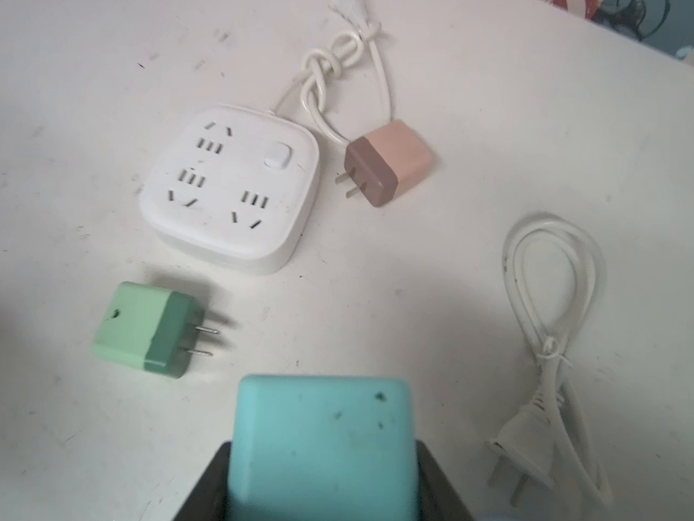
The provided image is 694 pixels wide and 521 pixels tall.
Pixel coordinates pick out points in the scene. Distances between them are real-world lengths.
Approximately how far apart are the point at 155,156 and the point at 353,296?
0.174 m

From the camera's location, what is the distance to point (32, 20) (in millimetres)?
300

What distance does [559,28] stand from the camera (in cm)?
34.0

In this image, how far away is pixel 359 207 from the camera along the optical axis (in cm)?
25.5

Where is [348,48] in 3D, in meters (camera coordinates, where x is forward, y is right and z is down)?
(0.279, 0.000, -0.155)

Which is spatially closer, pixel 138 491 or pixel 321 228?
pixel 138 491

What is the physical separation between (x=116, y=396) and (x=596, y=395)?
0.898 feet

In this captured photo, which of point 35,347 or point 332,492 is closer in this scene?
point 332,492

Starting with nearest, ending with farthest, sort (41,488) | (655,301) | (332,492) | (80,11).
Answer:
(332,492) → (41,488) → (655,301) → (80,11)

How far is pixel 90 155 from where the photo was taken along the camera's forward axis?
0.831 feet

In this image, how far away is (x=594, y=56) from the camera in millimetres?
328

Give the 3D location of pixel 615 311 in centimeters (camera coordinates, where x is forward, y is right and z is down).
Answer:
(24.1, 16.8, 3.0)

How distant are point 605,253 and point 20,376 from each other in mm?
370

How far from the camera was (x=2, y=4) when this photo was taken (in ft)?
0.997

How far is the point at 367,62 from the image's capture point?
0.308 metres

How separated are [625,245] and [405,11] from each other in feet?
0.848

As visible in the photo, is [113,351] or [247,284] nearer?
[113,351]

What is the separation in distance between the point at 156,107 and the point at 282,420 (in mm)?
280

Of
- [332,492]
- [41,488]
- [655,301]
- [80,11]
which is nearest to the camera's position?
[332,492]

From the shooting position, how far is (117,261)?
0.226 m

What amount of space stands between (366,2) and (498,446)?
1.155 feet

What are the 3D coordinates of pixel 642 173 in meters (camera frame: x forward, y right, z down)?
(0.284, 0.218, -0.061)

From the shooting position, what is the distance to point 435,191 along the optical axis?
0.264 meters
